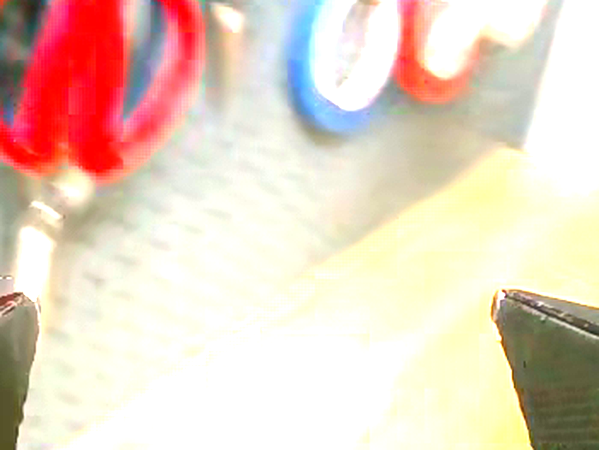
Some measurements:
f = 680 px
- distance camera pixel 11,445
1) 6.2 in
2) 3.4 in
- 2
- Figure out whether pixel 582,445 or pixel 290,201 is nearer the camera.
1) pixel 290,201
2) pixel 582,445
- 2
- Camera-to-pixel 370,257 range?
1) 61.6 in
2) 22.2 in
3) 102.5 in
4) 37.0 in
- 2
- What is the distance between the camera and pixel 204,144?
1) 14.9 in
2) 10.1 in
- 1
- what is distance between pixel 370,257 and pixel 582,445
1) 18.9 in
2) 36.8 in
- 1
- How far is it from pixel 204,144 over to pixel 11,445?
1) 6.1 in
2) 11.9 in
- 2
